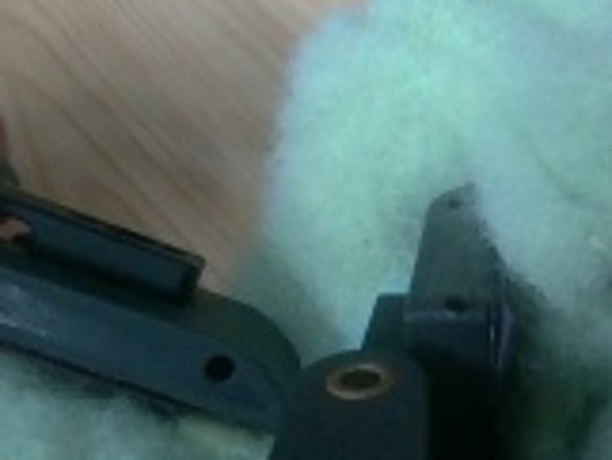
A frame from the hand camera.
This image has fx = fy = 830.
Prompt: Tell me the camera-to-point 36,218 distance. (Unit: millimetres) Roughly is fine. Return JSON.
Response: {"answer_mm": 88}

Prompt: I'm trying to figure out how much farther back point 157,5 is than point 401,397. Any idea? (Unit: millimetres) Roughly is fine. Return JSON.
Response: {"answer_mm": 157}

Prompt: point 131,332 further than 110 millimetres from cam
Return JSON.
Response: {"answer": false}

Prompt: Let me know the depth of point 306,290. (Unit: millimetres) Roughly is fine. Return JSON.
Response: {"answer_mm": 95}

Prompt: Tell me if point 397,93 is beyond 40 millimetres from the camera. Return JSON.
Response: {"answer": true}

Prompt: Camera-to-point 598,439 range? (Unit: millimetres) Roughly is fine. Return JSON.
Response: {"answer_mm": 77}

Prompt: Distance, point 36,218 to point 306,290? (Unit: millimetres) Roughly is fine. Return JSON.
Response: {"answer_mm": 28}

